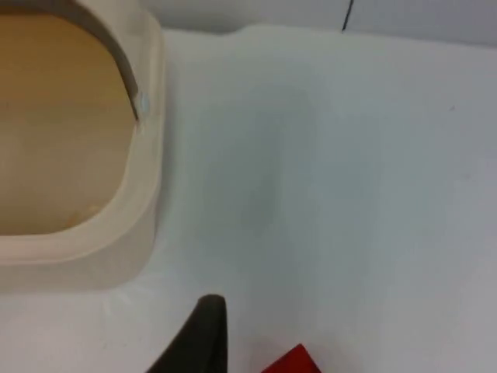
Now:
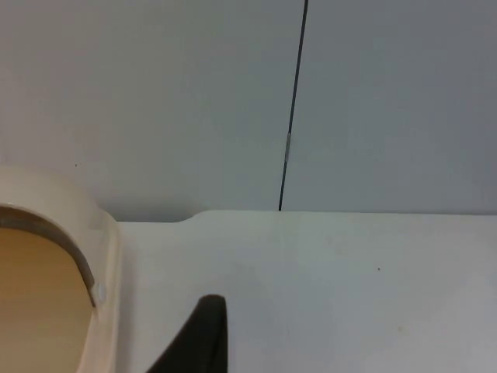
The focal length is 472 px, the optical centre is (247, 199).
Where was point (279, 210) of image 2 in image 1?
[343, 31]
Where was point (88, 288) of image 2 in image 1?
[131, 97]
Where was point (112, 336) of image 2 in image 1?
[157, 155]
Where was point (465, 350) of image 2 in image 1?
out of view
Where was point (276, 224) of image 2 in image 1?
[337, 49]
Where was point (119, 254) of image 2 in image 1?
[163, 62]
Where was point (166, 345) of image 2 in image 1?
[208, 170]
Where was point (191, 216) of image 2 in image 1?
[239, 29]
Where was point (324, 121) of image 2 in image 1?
out of view
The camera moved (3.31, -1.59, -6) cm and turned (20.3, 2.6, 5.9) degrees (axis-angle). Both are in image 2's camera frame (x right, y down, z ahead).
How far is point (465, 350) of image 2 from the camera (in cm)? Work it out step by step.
In image 1: out of view, so can't triangulate
Depth by eye ~ 55.7 cm
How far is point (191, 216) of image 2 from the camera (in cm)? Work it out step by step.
In image 1: (239, 29)
Lens distortion: small
Corrected for the turn = (239, 29) rotated by (-20.3, -2.6, -5.9) degrees = (210, 205)
Disparity in x = 210 - 191 = 19 px
Pixels from centre = 210 - 247 = -37 px
Depth = (focal length * move right - pixels from centre * move ahead) / disparity = (472 * 3.31 - (-37) * (-6)) / 19 = (1562.32 - 222) / 19 = 1340.32 / 19 = 70.5 cm
